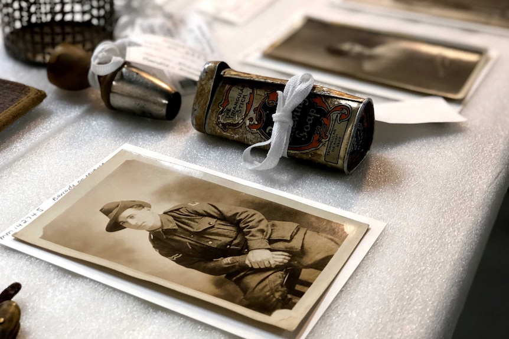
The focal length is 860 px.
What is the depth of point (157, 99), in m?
0.444
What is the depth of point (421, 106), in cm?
47.2
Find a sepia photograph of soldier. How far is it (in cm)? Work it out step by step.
Pixel: (201, 238)
Edge pixels: (50, 207), (341, 266)
Size in pixels = √((341 - 50)² + (266 - 207)²) = 297 px
Physical size ≈ 13.0 cm
Depth = focal length · physical size / size in pixels = 860 · 13.0 / 297 = 37.6 cm
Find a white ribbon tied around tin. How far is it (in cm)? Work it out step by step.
Pixel: (281, 122)
Edge pixels: (258, 168), (306, 73)
Size in pixels = √((306 - 258)² + (168 - 73)²) = 106 px
Physical size ≈ 5.1 cm
Depth = focal length · physical size / size in pixels = 860 · 5.1 / 106 = 41.4 cm
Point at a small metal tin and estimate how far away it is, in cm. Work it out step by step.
Pixel: (312, 119)
Edge pixels: (197, 93), (372, 137)
Size in pixels = √((372 - 197)² + (137 - 93)²) = 180 px
Physical size ≈ 8.8 cm
Depth = focal length · physical size / size in pixels = 860 · 8.8 / 180 = 42.0 cm
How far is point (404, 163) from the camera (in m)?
0.430
